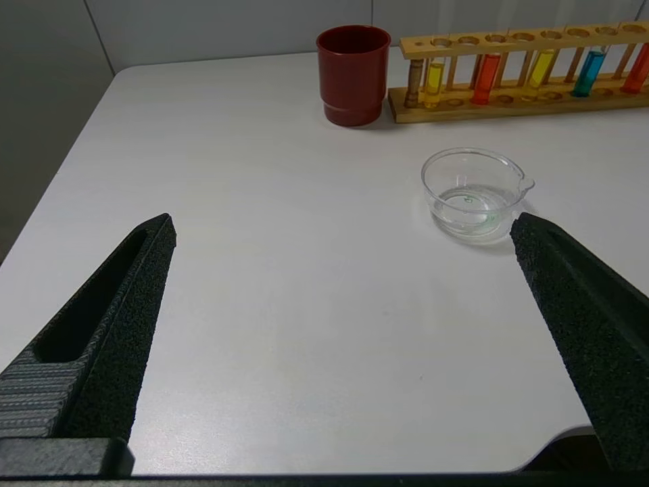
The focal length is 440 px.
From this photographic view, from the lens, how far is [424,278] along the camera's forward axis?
1.163ft

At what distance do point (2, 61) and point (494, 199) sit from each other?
29.83 inches

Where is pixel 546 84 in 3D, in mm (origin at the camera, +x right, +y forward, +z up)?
(268, 530, 193)

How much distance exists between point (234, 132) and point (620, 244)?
0.406 meters

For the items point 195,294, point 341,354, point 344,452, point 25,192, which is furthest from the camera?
point 25,192

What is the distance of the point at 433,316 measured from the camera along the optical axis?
330mm

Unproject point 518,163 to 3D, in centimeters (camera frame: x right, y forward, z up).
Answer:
(20.0, 45.4, 8.3)

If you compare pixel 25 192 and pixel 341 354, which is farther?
pixel 25 192

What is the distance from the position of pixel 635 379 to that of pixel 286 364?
0.252m

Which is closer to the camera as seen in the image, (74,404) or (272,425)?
(74,404)

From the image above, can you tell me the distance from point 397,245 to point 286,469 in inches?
7.83

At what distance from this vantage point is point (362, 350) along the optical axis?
0.313 meters

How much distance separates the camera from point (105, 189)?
45.4 cm

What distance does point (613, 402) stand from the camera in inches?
3.25

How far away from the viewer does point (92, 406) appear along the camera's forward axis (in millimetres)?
73

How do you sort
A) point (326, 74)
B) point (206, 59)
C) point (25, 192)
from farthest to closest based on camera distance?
point (25, 192), point (206, 59), point (326, 74)

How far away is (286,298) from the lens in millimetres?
346

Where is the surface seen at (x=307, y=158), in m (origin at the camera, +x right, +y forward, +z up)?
(-0.018, 0.471, 0.092)

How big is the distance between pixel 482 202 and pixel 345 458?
261 mm

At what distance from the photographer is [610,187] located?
0.421 meters

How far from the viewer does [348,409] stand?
0.284m

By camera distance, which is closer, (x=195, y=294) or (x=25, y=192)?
(x=195, y=294)

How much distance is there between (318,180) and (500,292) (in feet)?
0.668
